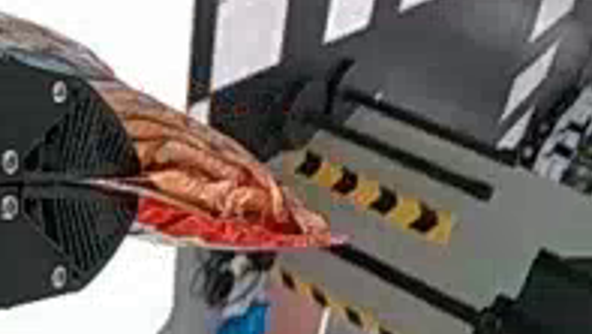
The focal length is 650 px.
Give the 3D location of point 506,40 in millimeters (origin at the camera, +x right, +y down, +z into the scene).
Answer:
(1847, -1107, 5613)

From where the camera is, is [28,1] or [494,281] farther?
[494,281]

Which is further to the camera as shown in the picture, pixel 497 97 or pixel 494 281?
pixel 497 97

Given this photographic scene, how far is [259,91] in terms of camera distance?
249.5 cm

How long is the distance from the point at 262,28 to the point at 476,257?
4.005ft

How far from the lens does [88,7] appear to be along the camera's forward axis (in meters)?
0.648

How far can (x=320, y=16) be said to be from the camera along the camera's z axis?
8.731 ft

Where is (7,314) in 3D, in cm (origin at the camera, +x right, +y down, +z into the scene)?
(-31.2, 16.1, 72.7)

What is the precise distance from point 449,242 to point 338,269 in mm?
568

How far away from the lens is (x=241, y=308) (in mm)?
3073

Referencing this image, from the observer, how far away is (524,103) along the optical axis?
25.452 ft

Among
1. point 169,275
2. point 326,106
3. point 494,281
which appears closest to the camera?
point 169,275

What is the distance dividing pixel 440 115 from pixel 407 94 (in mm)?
895

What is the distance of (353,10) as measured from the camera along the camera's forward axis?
287.7 cm

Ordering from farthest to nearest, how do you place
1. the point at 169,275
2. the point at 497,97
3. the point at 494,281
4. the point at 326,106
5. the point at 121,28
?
the point at 497,97 → the point at 326,106 → the point at 494,281 → the point at 169,275 → the point at 121,28

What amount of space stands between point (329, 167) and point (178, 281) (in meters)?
0.786

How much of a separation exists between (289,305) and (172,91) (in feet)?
9.499

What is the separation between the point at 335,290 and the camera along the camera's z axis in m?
3.001

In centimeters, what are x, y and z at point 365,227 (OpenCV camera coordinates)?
(30.6, 26.3, 282.9)

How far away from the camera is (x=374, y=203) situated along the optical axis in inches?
106.62

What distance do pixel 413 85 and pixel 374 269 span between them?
232.1 centimetres

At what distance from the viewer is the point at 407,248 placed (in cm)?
273.6

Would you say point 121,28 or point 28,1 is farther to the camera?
point 121,28
